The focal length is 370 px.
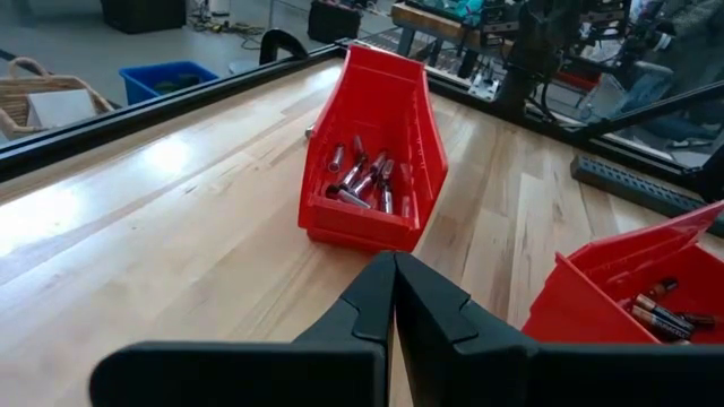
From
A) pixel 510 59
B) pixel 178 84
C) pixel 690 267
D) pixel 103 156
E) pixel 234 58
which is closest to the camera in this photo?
pixel 103 156

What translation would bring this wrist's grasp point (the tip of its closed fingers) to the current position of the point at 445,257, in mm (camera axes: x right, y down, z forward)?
(66, 29, 236)

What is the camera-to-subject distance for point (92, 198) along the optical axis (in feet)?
0.973

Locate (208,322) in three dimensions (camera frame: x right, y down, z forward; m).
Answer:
(-0.102, 0.076, 0.238)

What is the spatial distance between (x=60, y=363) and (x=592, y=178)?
634 millimetres

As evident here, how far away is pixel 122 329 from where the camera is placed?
22.0 centimetres

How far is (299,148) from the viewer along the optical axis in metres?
0.436

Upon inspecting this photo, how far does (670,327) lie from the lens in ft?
1.043

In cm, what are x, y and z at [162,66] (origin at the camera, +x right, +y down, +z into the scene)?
(-112.5, -78.2, 202.3)

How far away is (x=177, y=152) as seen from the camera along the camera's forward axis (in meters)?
0.373

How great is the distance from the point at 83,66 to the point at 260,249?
9.063 ft

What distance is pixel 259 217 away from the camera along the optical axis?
327 mm

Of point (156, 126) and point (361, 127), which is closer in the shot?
point (156, 126)

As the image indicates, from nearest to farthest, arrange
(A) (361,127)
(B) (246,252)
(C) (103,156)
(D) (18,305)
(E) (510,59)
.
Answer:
(D) (18,305) < (B) (246,252) < (C) (103,156) < (A) (361,127) < (E) (510,59)

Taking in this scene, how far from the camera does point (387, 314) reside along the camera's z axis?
67 millimetres

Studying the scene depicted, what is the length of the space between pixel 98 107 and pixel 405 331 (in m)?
1.892

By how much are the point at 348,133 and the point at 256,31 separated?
11.980ft

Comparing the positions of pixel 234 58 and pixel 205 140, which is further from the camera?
pixel 234 58

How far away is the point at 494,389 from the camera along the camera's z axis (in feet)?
0.143

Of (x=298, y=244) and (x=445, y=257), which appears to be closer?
(x=298, y=244)

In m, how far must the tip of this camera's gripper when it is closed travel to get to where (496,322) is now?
0.047

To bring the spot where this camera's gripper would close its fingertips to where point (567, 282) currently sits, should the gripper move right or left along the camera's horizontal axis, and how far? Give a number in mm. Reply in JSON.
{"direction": "right", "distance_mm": 109}

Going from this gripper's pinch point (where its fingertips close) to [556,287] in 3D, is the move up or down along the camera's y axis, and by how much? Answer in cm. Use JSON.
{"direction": "down", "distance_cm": 3.1}

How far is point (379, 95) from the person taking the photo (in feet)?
1.640

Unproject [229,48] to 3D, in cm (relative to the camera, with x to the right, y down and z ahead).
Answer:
(-116.9, -137.1, 314.8)

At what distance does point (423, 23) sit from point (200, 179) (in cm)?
157.1

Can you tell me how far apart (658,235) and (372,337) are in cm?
32.4
